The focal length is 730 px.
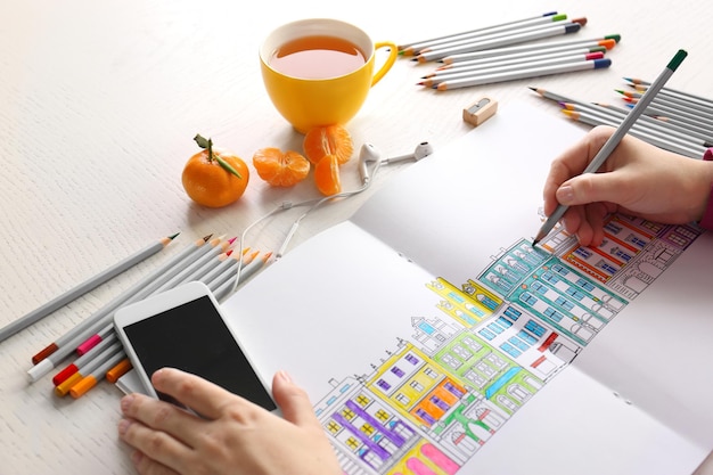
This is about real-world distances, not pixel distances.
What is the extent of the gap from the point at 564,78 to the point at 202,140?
0.49 m

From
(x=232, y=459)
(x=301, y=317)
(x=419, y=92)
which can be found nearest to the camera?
(x=232, y=459)

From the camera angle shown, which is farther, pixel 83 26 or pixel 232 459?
pixel 83 26

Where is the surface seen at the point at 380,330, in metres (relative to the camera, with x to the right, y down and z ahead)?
(0.02, 0.08, 0.66)

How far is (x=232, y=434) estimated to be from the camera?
552 mm

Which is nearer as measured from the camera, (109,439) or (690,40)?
(109,439)

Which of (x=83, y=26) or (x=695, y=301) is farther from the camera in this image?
(x=83, y=26)

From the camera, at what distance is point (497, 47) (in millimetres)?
1002

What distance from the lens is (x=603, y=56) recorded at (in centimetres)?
98

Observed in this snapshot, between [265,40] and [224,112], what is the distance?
13 centimetres

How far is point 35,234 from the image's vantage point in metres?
0.77

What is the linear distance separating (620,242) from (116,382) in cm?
51

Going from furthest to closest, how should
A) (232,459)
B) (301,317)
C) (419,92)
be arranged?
(419,92) > (301,317) > (232,459)

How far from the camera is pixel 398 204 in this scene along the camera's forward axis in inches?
30.9

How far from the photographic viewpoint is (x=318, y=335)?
0.66 m

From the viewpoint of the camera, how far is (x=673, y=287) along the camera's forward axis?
2.29 ft

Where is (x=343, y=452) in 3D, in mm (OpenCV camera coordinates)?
(-10, 169, 572)

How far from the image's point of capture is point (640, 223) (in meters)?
0.77

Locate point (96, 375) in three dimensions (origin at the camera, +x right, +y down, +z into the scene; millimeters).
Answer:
(-224, 119, 625)

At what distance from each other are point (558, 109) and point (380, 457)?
1.75 ft

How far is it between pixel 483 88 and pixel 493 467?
1.78 feet

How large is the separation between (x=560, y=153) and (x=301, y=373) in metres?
0.41

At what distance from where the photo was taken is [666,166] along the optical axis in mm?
754
